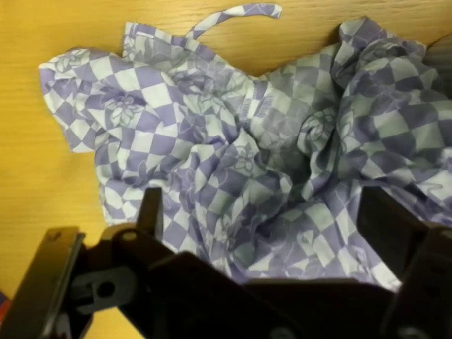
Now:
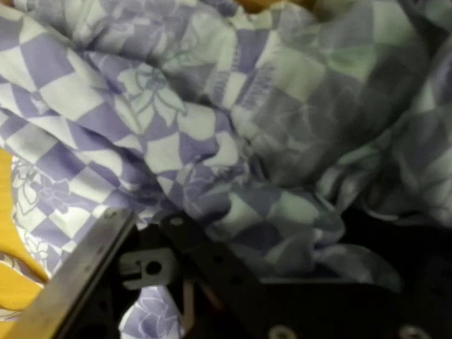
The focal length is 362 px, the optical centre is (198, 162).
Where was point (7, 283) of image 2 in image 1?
hidden
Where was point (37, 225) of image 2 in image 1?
hidden
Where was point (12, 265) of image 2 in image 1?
hidden
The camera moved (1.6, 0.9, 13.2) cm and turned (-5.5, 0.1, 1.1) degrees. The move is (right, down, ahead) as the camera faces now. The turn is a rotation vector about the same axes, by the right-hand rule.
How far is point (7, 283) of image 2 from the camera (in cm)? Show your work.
Same point in image 1: hidden, so can't triangulate
Estimated depth ~ 21.7 cm
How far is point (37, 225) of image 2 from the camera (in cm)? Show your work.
Same point in image 1: hidden, so can't triangulate
Estimated depth ~ 16.5 cm
